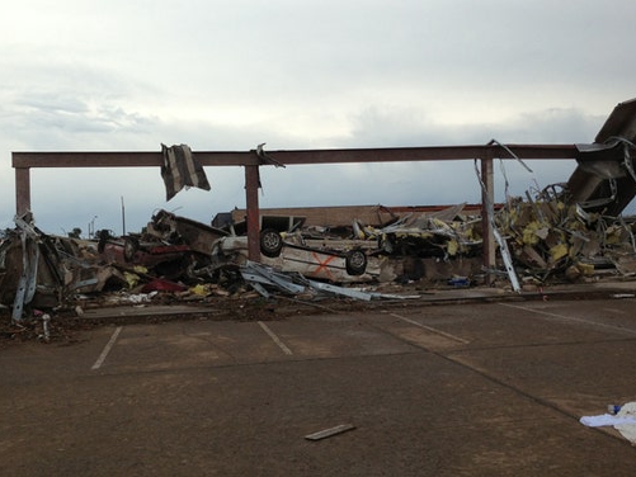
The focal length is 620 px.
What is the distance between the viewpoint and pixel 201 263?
16934mm

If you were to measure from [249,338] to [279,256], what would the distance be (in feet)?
21.5

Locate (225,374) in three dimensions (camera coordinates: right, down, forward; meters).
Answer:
(-1.04, 1.54, 6.97)

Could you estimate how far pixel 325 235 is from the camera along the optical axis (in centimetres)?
2067

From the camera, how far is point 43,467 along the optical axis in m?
4.21

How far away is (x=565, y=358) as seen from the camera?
729cm

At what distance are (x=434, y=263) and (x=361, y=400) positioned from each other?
477 inches

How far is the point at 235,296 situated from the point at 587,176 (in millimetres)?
11102

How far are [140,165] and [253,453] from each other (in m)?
10.5

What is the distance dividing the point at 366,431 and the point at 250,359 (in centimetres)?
327

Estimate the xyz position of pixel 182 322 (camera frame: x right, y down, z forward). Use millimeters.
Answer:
(-2484, 1544, 11310)

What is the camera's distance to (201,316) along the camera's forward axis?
11.7 m

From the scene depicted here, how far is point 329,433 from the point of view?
474 centimetres

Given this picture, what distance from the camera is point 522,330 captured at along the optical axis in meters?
9.40

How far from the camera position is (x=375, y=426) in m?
4.89

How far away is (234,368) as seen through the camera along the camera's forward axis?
24.0 feet

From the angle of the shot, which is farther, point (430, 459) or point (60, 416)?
point (60, 416)

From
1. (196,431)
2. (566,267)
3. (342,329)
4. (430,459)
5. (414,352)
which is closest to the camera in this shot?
(430,459)

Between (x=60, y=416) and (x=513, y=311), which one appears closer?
(x=60, y=416)

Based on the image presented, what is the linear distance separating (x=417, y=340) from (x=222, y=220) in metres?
17.7

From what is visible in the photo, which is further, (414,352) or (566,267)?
(566,267)

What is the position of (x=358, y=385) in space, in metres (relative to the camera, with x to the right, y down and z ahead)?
(0.41, 1.49, 6.29)

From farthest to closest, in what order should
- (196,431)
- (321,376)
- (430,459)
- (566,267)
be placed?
(566,267)
(321,376)
(196,431)
(430,459)
